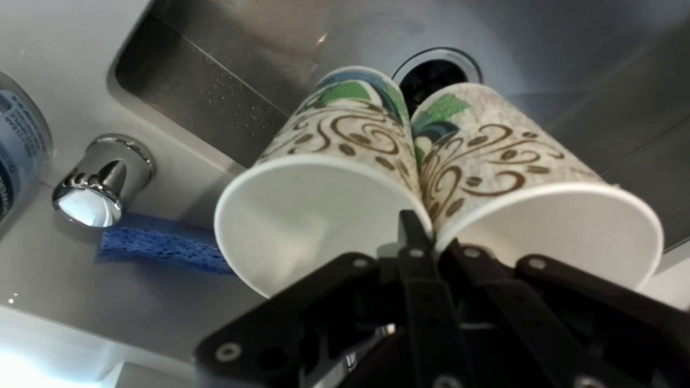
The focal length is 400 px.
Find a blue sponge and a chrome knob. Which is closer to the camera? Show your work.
Blue sponge: at (161, 245), depth ≈ 28.3 cm
Chrome knob: at (104, 180), depth ≈ 25.5 cm
Depths: 25.5 < 28.3
Closer to the camera: chrome knob
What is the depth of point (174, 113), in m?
0.315
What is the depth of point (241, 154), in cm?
34.9
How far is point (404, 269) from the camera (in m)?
0.118
